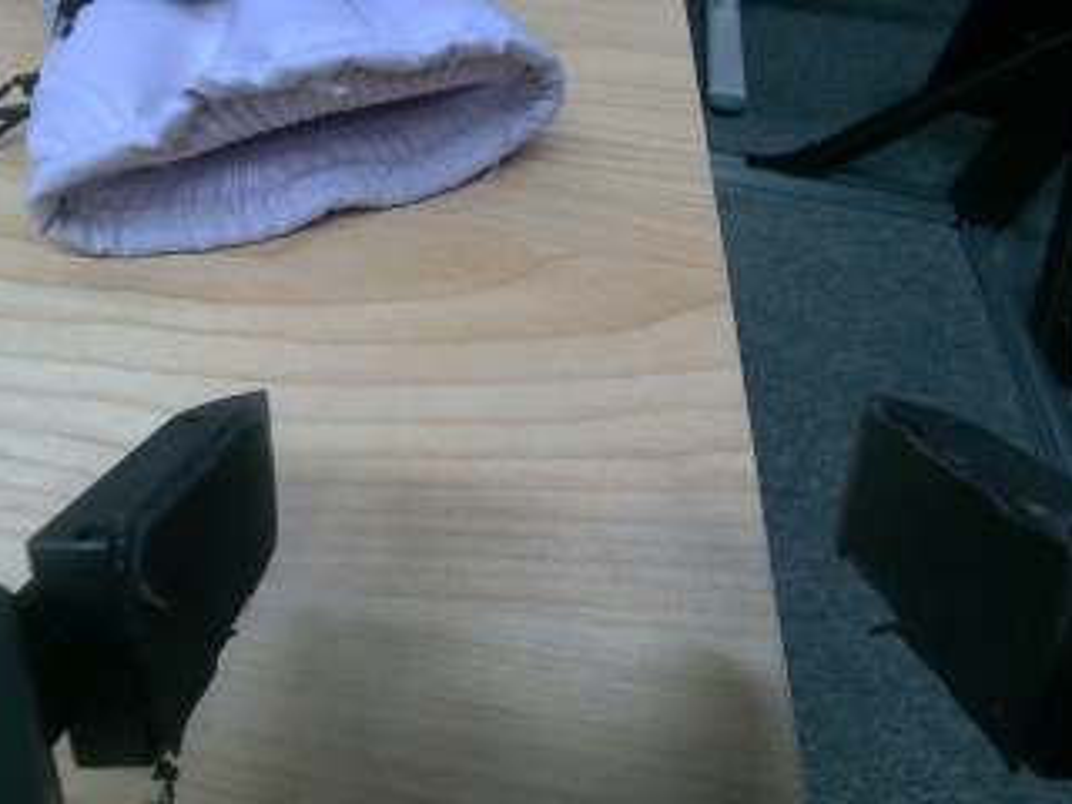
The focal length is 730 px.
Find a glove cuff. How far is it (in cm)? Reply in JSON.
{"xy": [279, 115], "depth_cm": 14.4}
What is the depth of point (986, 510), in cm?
6.9
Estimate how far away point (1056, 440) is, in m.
0.97
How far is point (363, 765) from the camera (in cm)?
9.9
